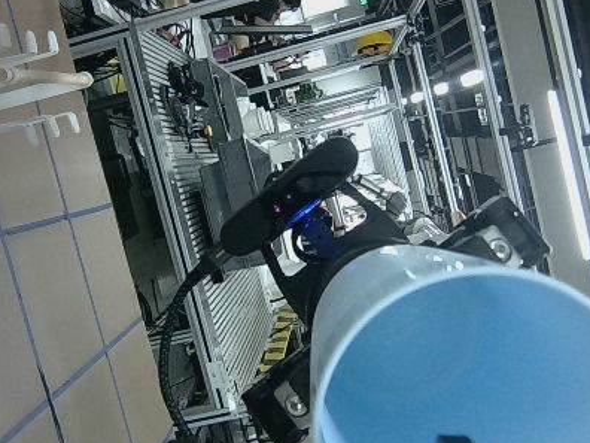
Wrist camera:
Operator: Quick one: the spot at (29, 73) nearer the lens than the spot at (37, 152)? Write 1 for yes and 0 for no.
Robot: 1
Operator: Judging from the image, how far is the spot at (258, 214) from the spot at (181, 121)? Round it.
Robot: 198 cm.
Operator: Camera-wise, the spot at (584, 358) or the spot at (181, 121), which is closer?
Robot: The spot at (584, 358).
Operator: What's the distance between the spot at (29, 73) and the spot at (557, 32)? Round it.
Robot: 123 cm.
Operator: Tell me the distance from the viewpoint to the spot at (97, 209). Round it.
Robot: 131 cm.
Operator: If I'm looking through this camera, how far away is the spot at (557, 32)? Round it.
Robot: 155 cm.
